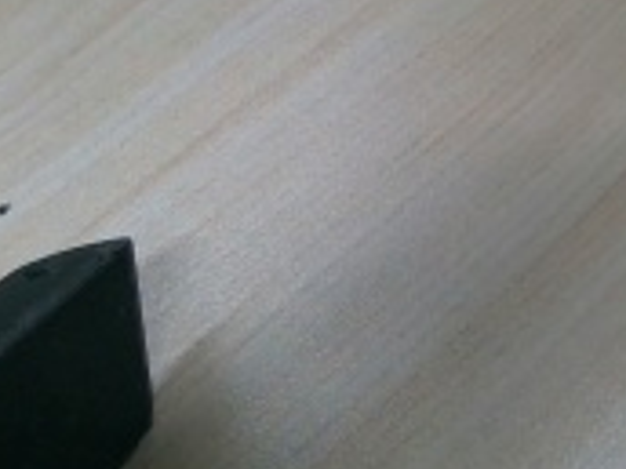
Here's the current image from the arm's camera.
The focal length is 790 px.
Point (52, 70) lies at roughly 13 cm from the camera.
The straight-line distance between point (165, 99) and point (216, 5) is 2 cm.
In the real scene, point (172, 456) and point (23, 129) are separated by 6 cm, point to point.
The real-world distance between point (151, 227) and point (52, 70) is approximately 3 cm.
